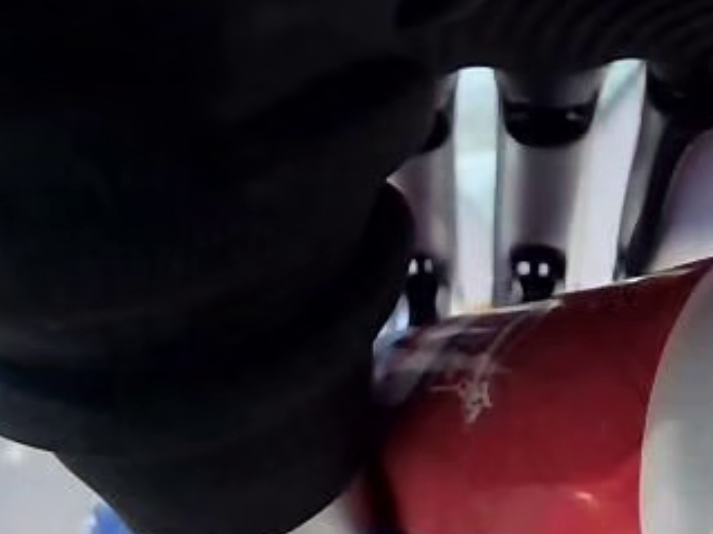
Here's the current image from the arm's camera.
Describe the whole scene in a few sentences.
This is a blurry close-up in which a large, very dark shape blocks much of the left side and the top. A shiny red item with a whitish mark and a pale end is at the lower right, and behind it are bright silvery-white strips with dark openings between them. A pale surface with a bit of blue shows at the lower left.
When you look at this picture and think about how far things are from the camera, which would you say is nearer, the spot at pixel <517, 50> or the spot at pixel <673, 492>?
The spot at pixel <673, 492>.
From this vantage point, how far off is the spot at pixel <602, 3>? Roughly is fine.
About 8cm.
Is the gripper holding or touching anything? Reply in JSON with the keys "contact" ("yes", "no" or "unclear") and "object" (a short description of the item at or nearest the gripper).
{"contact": "unclear", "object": "shiny red item with a pale end"}
The spot at pixel <425, 280> nearer to the lens than the spot at pixel <175, 392>? Answer yes or no.
No.
